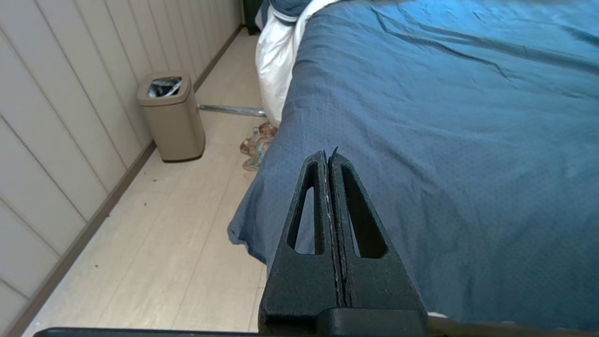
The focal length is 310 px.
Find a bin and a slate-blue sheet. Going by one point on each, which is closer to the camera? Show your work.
Bin: pixel (169, 109), depth ≈ 114.4 cm
Slate-blue sheet: pixel (446, 87), depth ≈ 53.5 cm
Depths: 53.5 < 114.4
Answer: slate-blue sheet
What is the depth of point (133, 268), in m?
1.03
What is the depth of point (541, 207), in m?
0.39
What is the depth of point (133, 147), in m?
1.26
